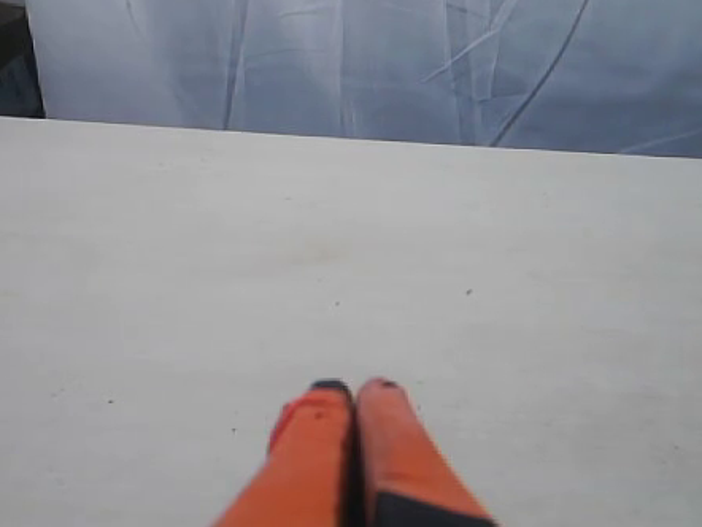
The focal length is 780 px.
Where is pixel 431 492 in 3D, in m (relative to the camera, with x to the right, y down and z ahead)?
(0.009, 0.025, 0.086)

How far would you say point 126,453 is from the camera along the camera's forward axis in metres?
0.370

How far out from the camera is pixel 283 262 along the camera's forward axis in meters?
0.515

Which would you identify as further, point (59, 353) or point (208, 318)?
point (208, 318)

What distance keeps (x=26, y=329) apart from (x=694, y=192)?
51.1cm

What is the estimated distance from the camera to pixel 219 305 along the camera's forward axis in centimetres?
47.2

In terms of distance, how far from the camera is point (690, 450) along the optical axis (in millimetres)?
392

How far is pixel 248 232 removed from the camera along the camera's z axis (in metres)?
0.547

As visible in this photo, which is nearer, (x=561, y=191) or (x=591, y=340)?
(x=591, y=340)

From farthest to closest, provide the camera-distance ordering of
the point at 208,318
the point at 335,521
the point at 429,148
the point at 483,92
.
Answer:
1. the point at 483,92
2. the point at 429,148
3. the point at 208,318
4. the point at 335,521

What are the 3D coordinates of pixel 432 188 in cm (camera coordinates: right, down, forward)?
(6.6, -6.0, 62.3)

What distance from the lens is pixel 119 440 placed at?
1.236 feet

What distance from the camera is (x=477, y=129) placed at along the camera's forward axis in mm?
841

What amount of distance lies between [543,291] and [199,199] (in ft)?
0.855

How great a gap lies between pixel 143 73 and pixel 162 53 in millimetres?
30

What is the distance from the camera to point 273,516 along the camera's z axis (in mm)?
80

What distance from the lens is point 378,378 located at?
0.419 meters

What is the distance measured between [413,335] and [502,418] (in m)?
0.077

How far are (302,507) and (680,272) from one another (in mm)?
505

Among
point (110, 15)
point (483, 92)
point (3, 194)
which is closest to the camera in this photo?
point (3, 194)

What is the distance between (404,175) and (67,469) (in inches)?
14.48

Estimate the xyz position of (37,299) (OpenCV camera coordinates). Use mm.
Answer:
(-187, 21, 469)

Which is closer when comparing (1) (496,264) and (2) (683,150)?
(1) (496,264)
